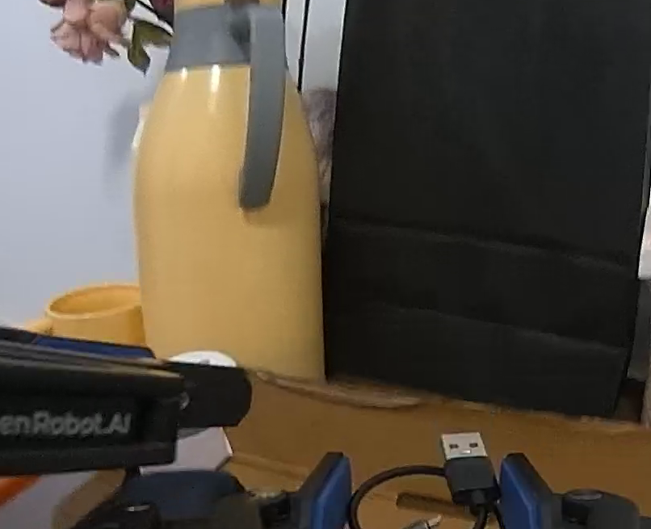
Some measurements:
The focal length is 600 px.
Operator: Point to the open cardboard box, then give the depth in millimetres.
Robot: x=504, y=428, 292 mm
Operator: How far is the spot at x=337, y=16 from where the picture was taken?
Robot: The depth of the spot at x=337, y=16 is 586 mm.
